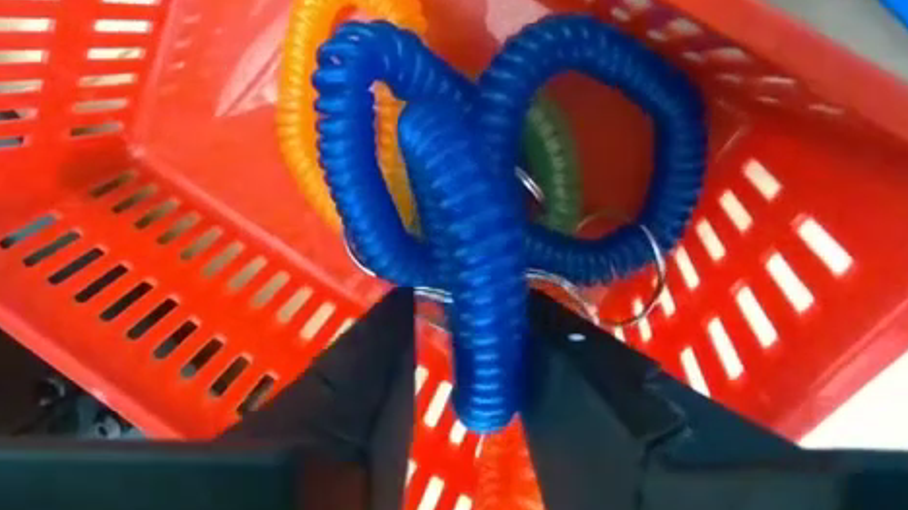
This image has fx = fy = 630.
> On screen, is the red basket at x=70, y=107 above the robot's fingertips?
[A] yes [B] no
[A]
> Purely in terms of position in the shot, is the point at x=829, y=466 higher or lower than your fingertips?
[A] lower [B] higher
[A]
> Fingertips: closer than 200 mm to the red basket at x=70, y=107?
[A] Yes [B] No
[A]
